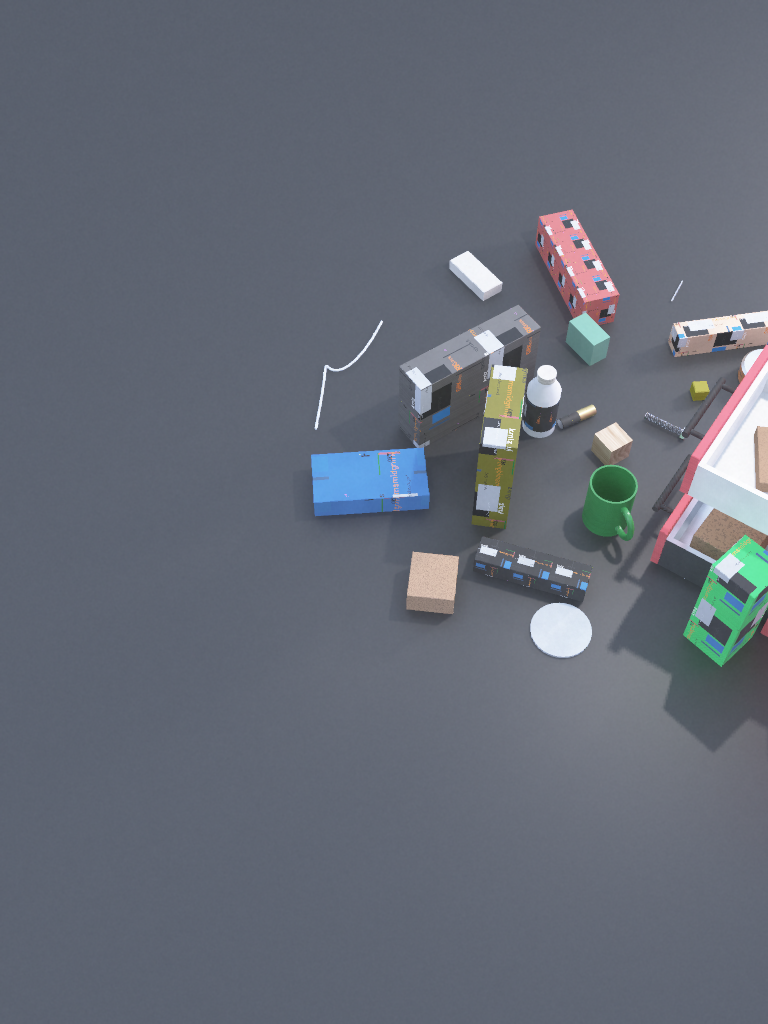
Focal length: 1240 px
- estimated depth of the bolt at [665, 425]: 2.03 m.
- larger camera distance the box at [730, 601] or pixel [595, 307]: Pixel [595, 307].
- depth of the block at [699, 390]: 2.05 m.
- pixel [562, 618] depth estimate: 1.84 m.
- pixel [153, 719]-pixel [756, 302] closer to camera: Pixel [153, 719].
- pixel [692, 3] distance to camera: 2.69 m.
